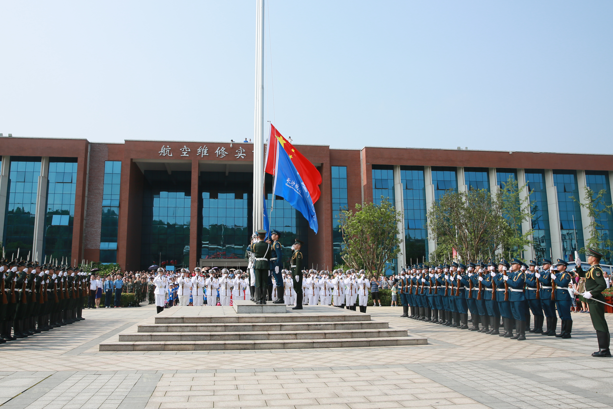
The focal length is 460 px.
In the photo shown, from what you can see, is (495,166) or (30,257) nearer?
(30,257)

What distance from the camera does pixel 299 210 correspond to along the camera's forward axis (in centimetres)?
1133

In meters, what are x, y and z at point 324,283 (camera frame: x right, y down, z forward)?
(0.77, 3.36, 19.97)

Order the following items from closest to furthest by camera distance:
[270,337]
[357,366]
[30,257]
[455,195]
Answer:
[357,366] → [270,337] → [455,195] → [30,257]

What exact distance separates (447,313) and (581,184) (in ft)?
116

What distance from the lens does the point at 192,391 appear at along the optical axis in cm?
528

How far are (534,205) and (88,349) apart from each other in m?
40.4

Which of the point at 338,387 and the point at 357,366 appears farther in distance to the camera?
the point at 357,366

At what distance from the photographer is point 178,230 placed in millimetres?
38997

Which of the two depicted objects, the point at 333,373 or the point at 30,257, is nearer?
the point at 333,373

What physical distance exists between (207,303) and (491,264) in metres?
11.4

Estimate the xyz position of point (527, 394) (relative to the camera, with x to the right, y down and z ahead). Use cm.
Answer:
(246, 211, 535)

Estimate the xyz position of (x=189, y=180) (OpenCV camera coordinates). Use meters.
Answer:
(-10.32, -2.12, 40.21)

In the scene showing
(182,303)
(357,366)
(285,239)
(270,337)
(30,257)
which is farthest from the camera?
(285,239)

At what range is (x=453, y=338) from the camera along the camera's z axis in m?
10.3

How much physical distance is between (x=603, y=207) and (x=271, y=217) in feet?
93.9

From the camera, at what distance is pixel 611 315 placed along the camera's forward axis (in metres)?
16.6

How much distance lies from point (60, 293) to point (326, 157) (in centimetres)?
2684

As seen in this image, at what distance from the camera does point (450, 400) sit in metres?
5.03

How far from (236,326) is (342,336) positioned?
213 centimetres

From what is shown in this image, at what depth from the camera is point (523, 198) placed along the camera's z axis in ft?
126

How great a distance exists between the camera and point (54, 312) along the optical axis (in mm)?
12069

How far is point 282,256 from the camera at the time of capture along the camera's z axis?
36.2 feet
